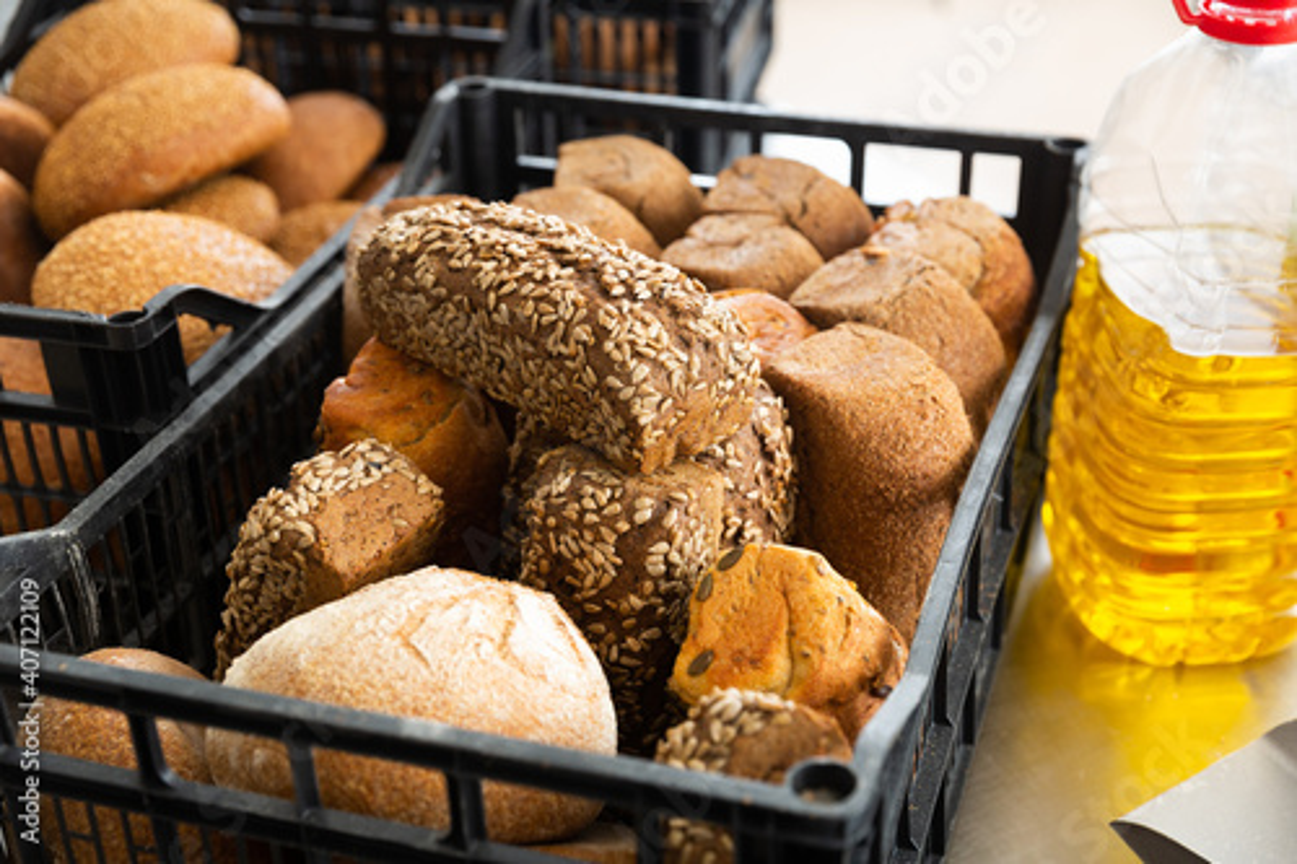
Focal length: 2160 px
Tell me the distance from the camera to the dark brown bread loaf at (564, 328). Answer in a sentence. Answer: I'd estimate 934 millimeters.
Say the depth of the bread roll at (437, 683). Tell me briefly. Answer: Roughly 842 millimeters.
How distant is the dark brown bread loaf at (564, 328) from the bread roll at (437, 683)? Answer in a sentence. Answer: The distance is about 176 millimeters.
